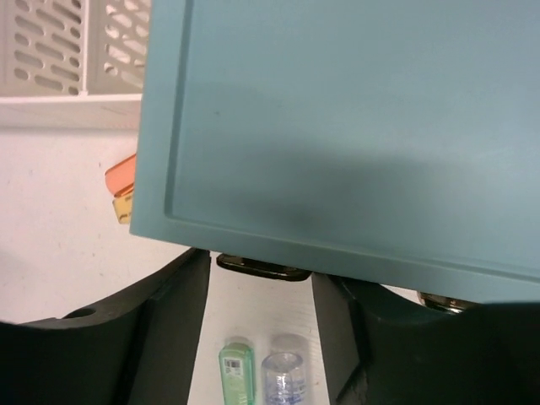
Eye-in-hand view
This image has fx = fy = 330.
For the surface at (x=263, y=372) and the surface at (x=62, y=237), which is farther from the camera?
The surface at (x=62, y=237).
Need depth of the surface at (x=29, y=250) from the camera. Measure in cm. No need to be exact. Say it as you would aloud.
Thirty-four centimetres.
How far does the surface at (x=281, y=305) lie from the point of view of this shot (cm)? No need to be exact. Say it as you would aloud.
Twenty-six centimetres.
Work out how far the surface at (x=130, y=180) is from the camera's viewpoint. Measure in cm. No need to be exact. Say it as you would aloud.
Twenty-eight centimetres.
